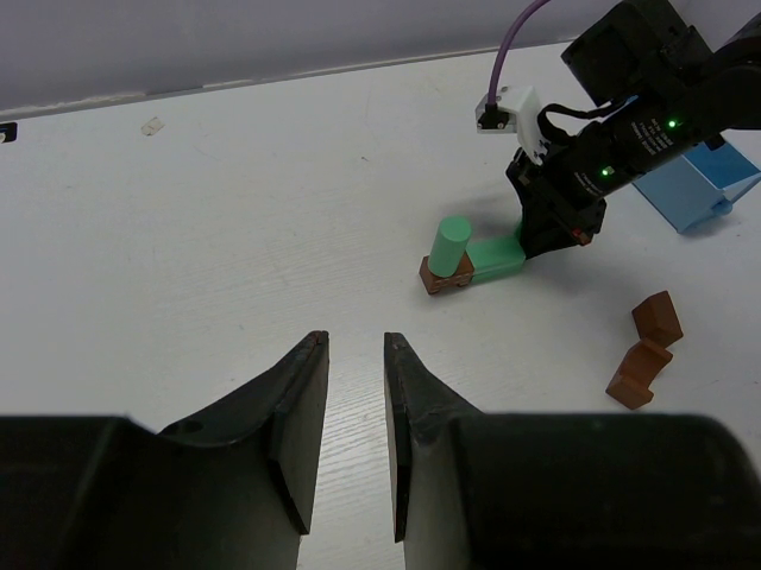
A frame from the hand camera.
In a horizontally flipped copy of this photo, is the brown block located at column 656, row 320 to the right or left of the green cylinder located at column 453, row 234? left
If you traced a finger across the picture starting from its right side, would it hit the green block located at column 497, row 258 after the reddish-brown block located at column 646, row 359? yes
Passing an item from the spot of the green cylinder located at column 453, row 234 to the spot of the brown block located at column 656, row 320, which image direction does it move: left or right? right
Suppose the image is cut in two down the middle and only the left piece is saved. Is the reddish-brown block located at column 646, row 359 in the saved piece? no
